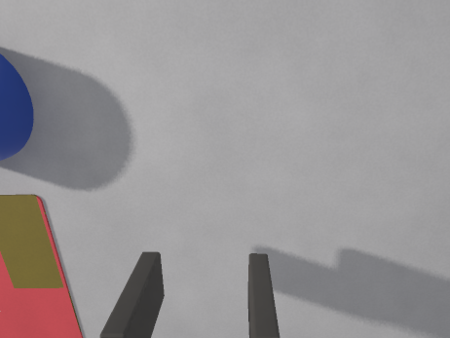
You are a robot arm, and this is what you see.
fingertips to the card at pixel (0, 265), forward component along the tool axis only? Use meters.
0.022 m
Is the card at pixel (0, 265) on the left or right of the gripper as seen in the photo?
left
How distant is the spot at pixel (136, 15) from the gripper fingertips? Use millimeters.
84 mm
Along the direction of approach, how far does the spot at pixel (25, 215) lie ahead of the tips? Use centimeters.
2.2 cm
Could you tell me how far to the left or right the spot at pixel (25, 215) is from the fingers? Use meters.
left by 0.072 m
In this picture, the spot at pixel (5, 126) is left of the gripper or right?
left
